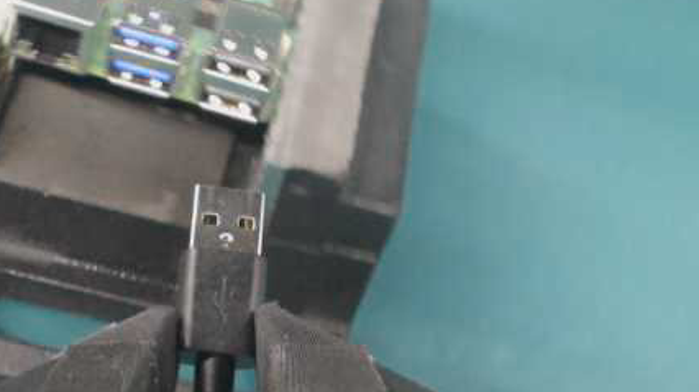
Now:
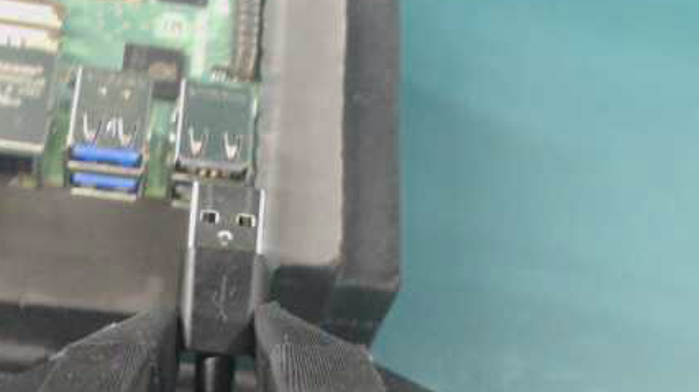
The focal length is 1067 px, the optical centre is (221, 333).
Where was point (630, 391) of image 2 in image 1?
[624, 390]
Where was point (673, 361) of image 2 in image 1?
[668, 371]
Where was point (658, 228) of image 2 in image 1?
[662, 258]
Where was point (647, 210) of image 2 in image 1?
[653, 241]
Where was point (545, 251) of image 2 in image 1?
[552, 262]
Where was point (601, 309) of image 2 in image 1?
[601, 317]
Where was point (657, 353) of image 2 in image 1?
[652, 362]
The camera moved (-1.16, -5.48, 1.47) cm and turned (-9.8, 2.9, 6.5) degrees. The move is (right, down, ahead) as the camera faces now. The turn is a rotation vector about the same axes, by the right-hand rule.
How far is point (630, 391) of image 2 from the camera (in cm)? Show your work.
In image 1: (624, 390)
Lens distortion: small
Without the rotation = (624, 390) rotated by (9.8, -2.9, -6.5) degrees = (560, 165)
Disparity in y = 165 - 391 = -226 px
Pixels from centre = 165 - 333 = -168 px
Depth = (focal length * move down - pixels from centre * move ahead) / disparity = (1067 * (-5.48) - (-168) * 1.47) / (-226) = (-5847.16 - (-246.96)) / (-226) = -5600.2 / (-226) = 24.8 cm
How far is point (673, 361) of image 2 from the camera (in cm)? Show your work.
In image 1: (668, 371)
Lens distortion: small
Without the rotation = (668, 371) rotated by (9.8, -2.9, -6.5) degrees = (602, 141)
Disparity in y = 141 - 361 = -220 px
Pixels from centre = 141 - 333 = -192 px
Depth = (focal length * move down - pixels from centre * move ahead) / disparity = (1067 * (-5.48) - (-192) * 1.47) / (-220) = (-5847.16 - (-282.24)) / (-220) = -5564.92 / (-220) = 25.3 cm
